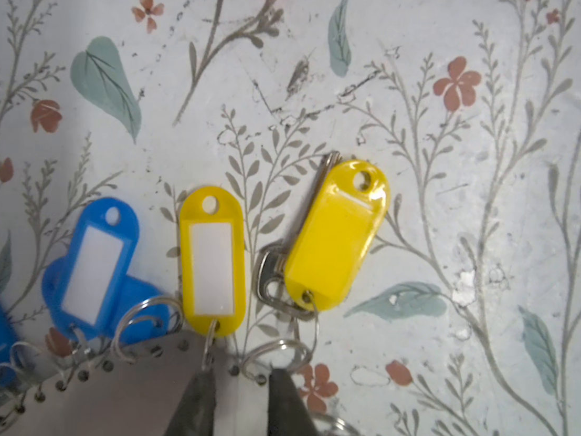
If you sort the glossy yellow tag at (349, 209) and the white label at (209, 235) by x ascending, which is at index 0, the glossy yellow tag at (349, 209) or the white label at (209, 235)? -> the white label
If this photo were turned upside down, would the glossy yellow tag at (349, 209) show up to the left or right of the white label at (209, 235)? -> left
